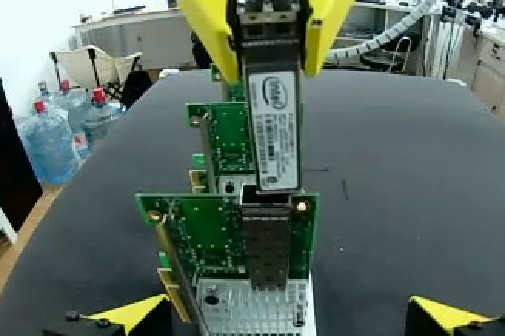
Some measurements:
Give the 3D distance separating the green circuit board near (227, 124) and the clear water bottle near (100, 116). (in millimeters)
1533
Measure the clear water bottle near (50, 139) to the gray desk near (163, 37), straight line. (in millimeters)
1854
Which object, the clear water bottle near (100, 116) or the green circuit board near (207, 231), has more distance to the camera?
clear water bottle
